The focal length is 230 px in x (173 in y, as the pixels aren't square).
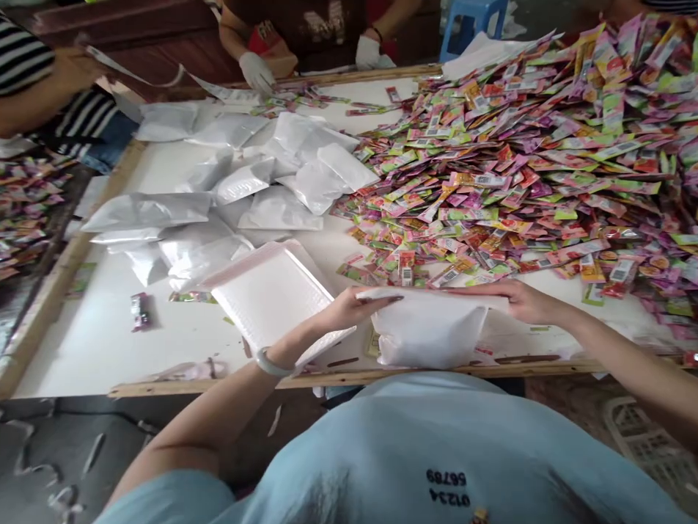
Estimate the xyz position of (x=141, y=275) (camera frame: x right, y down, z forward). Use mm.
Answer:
(-437, 39, 597)

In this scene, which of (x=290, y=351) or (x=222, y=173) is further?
(x=222, y=173)

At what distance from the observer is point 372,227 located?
20.92 inches

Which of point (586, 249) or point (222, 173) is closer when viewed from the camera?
point (586, 249)

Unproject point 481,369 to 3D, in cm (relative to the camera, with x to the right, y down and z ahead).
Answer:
(21.8, 23.6, 35.2)

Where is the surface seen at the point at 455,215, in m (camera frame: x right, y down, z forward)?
(0.216, -0.125, 0.437)

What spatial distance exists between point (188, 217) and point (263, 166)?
0.765 feet

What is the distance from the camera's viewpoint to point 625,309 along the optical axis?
344 mm

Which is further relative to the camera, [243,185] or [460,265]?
[243,185]

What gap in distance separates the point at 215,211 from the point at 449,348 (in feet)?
2.00

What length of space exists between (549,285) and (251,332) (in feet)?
1.85

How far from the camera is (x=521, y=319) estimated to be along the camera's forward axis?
0.25m

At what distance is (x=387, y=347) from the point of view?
1.200 feet

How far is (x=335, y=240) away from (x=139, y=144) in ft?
2.48

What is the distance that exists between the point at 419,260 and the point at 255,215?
38.3cm

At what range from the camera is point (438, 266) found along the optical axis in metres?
0.47

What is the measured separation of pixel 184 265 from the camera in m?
0.54

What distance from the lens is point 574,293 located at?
0.38m

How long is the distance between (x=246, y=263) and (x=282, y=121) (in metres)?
0.51

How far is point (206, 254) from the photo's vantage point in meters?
0.52

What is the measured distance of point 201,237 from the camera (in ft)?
1.76
